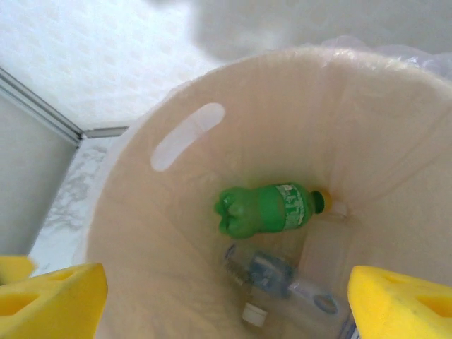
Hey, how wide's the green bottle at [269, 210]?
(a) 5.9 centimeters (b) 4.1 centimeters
a
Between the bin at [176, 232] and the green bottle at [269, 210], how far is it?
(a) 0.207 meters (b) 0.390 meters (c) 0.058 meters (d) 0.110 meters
d
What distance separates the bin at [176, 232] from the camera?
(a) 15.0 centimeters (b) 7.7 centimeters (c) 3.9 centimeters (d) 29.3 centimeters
d
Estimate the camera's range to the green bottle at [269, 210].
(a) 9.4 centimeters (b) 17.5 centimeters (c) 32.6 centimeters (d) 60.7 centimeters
c
